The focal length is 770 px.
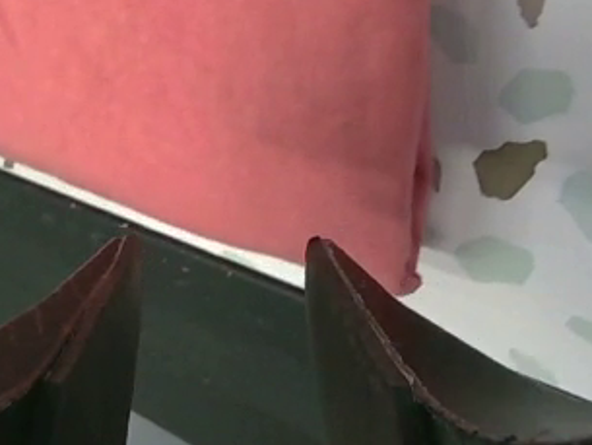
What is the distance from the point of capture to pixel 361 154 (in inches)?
6.57

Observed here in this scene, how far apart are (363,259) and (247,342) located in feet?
0.31

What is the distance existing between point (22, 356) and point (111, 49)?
129 millimetres

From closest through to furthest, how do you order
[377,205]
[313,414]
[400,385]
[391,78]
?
[400,385]
[391,78]
[377,205]
[313,414]

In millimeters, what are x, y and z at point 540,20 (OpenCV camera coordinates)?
(47, -39, 147)

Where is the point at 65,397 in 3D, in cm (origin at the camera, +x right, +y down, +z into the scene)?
(-2.3, 1.7, 7.5)

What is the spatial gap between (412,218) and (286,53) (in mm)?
46

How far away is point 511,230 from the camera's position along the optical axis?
0.18m

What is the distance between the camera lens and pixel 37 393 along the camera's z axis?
71 mm

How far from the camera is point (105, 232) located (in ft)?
0.91

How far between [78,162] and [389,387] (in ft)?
0.58

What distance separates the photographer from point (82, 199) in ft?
0.91

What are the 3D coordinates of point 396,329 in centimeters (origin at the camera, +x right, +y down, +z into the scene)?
(1.2, 1.3, 9.5)

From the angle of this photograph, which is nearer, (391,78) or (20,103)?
(391,78)

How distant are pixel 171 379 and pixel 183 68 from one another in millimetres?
163

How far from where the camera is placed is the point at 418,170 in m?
0.17

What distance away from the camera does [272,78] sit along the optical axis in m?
0.17

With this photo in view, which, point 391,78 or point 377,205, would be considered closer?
point 391,78

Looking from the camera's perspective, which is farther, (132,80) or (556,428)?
(132,80)

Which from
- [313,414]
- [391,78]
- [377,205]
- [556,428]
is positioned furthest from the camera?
[313,414]

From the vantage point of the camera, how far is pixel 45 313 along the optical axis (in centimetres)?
9.7

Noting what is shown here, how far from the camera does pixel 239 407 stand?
0.29 meters

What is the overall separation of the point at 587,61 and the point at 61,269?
231mm
